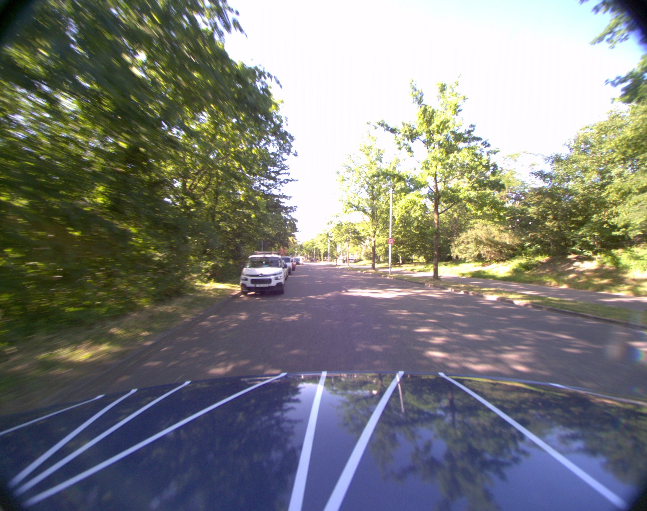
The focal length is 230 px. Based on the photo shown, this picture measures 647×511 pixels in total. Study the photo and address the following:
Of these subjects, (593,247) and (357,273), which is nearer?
(593,247)

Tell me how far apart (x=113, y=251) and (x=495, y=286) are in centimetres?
1839

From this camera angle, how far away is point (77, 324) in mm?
4331

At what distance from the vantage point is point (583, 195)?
12.3 metres

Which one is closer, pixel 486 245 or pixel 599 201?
pixel 599 201

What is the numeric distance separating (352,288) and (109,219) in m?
10.6

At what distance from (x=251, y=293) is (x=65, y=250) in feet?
17.7

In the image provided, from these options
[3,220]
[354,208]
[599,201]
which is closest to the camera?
[3,220]

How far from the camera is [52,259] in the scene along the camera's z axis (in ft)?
11.9

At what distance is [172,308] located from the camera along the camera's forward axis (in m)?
6.92

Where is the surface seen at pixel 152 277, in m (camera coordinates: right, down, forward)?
(-4.95, 0.55, 6.53)

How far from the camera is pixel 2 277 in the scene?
3.38 meters

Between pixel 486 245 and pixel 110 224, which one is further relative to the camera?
pixel 486 245

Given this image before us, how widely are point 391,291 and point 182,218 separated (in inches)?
412

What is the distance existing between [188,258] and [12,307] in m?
3.90

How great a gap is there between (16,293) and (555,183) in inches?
899

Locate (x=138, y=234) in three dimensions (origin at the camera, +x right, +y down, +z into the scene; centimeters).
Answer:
(-424, -53, 517)

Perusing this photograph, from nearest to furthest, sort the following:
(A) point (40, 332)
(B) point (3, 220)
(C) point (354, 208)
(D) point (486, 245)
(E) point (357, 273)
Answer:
(B) point (3, 220) < (A) point (40, 332) < (D) point (486, 245) < (C) point (354, 208) < (E) point (357, 273)

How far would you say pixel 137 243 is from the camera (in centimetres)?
561

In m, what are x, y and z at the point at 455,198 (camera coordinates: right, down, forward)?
(7.74, -3.51, 13.45)

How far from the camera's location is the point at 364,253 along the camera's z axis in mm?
55975

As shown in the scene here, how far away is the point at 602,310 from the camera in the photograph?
8061mm

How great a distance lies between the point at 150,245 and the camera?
5550 mm
